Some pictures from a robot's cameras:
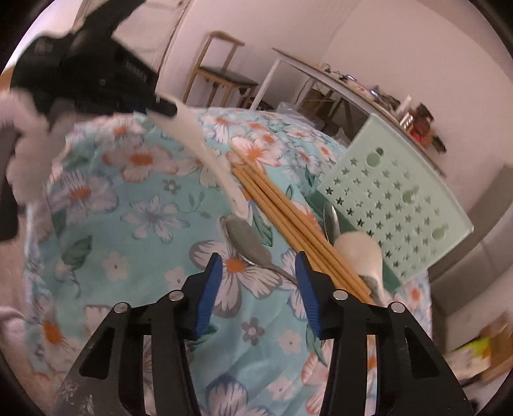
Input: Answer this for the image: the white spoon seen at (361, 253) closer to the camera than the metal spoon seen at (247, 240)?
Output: No.
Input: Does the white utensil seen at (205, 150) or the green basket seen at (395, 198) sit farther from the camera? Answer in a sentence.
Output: Comparing the white utensil seen at (205, 150) with the green basket seen at (395, 198), the object at greater depth is the green basket.
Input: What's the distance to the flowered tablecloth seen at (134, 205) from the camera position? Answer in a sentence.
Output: The z-distance from the camera to the flowered tablecloth seen at (134, 205) is 0.125 metres.
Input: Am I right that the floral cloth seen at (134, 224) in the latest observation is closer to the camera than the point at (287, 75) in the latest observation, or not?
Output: Yes.
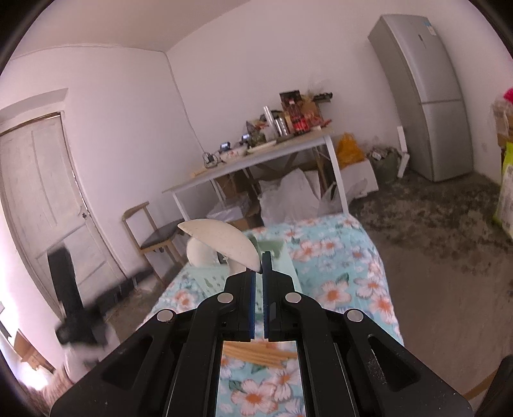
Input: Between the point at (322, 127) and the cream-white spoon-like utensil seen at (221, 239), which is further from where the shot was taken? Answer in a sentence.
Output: When the cream-white spoon-like utensil seen at (221, 239) and the point at (322, 127) are compared by camera distance, the farther is the point at (322, 127).
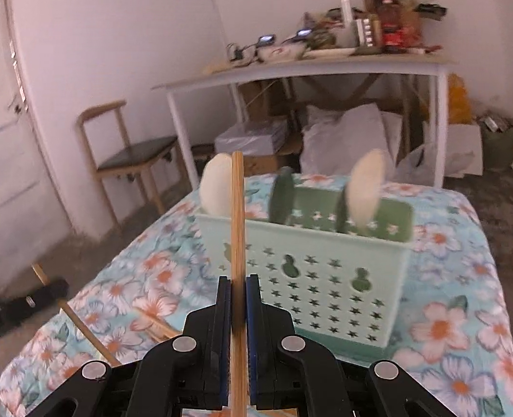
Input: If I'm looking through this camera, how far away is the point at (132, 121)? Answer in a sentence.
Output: The range from the camera to the point at (132, 121) is 1.663 metres.
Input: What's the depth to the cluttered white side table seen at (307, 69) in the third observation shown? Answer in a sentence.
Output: Seen from the camera, the cluttered white side table seen at (307, 69) in the third observation shown lies at a depth of 0.886 metres.
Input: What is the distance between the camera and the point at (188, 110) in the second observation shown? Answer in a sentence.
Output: The point at (188, 110) in the second observation shown is at a depth of 2.303 metres.
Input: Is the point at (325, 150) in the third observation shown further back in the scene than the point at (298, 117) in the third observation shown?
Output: No.
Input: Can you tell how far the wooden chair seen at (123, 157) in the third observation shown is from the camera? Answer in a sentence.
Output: The wooden chair seen at (123, 157) in the third observation shown appears at a camera distance of 1.406 metres.
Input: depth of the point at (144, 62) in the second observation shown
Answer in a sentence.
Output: The z-distance from the camera to the point at (144, 62) in the second observation shown is 1.666 metres.
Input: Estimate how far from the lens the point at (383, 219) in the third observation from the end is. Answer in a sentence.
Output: The camera is separated from the point at (383, 219) in the third observation from the end by 0.194 metres.
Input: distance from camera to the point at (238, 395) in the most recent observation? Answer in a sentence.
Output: Looking through the camera, the point at (238, 395) in the most recent observation is about 0.099 metres away.
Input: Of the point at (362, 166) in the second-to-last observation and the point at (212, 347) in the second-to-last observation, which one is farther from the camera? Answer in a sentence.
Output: Comparing the point at (212, 347) in the second-to-last observation with the point at (362, 166) in the second-to-last observation, the object at greater depth is the point at (362, 166) in the second-to-last observation.
